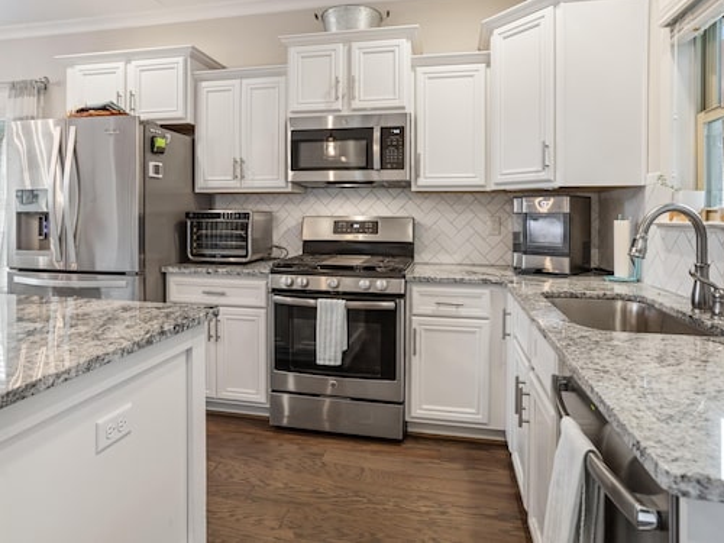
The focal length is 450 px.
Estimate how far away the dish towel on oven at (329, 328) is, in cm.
252.7
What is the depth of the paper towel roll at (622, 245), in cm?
218.2
